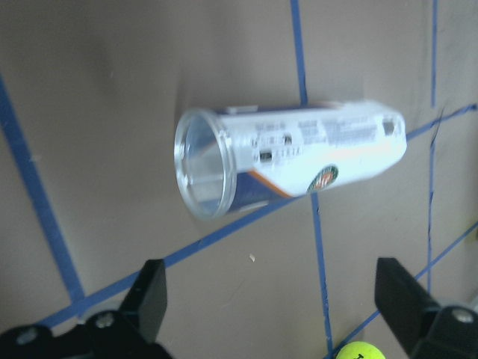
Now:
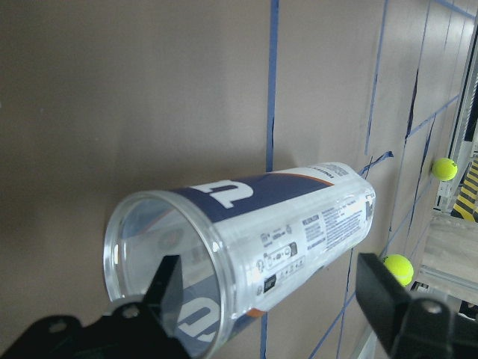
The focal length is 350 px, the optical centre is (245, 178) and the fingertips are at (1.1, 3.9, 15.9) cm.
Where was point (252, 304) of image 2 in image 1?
[251, 167]
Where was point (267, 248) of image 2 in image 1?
[260, 131]
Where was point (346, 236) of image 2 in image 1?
[357, 143]
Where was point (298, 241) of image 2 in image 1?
[293, 133]
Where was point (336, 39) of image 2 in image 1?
out of view
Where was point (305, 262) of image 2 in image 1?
[303, 153]
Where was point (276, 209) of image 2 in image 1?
[274, 113]
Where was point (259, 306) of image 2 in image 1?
[261, 172]
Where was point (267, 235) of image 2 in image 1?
[260, 124]
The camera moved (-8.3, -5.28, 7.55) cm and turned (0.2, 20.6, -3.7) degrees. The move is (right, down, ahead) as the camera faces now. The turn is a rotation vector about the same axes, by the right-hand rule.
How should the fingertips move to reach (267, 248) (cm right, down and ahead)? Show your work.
Same point in image 1: (260, 131)
Lens distortion: small
Corrected for the turn = (260, 131) rotated by (-0.2, -20.6, 3.7) degrees = (134, 127)
Disparity in x = 134 − 267 = -133 px
Pixels from centre = 134 − 245 = -111 px
Depth = (focal length × move right − pixels from centre × move ahead) / disparity = (350 × (-8.3) − (-111) × 7.55) / (-133) = (-2905 − (-838.05)) / (-133) = -2066.95 / (-133) = 15.5 cm
Right of the camera = (x − centre x) × depth / focal length = (267 − 245) × 15.5 / 350 = 1.0 cm
Down from the camera = (y − centre y) × depth / focal length = (248 − 178) × 15.5 / 350 = 3.1 cm
From the fingertips = (right, down, depth) − fingertips = (1.0, 3.1, 15.5) − (1.1, 3.9, 15.9) = (-0.1, -0.8, -0.4) cm
If I closed now, would that point be between the fingertips? yes
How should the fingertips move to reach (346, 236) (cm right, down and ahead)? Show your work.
Same point in image 1: (357, 143)
Lens distortion: small
Corrected for the turn = (357, 143) rotated by (-0.2, -20.6, 3.7) degrees = (229, 149)
Disparity in x = 229 − 346 = -117 px
Pixels from centre = 229 − 245 = -16 px
Depth = (focal length × move right − pixels from centre × move ahead) / disparity = (350 × (-8.3) − (-16) × 7.55) / (-117) = (-2905 − (-120.8)) / (-117) = -2784.2 / (-117) = 23.8 cm
Right of the camera = (x − centre x) × depth / focal length = (346 − 245) × 23.8 / 350 = 6.9 cm
Down from the camera = (y − centre y) × depth / focal length = (236 − 178) × 23.8 / 350 = 3.9 cm
From the fingertips = (right, down, depth) − fingertips = (6.9, 3.9, 23.8) − (1.1, 3.9, 15.9) = (5.8, 0.0, 7.9) cm
If I closed now, would that point be between the fingertips? no
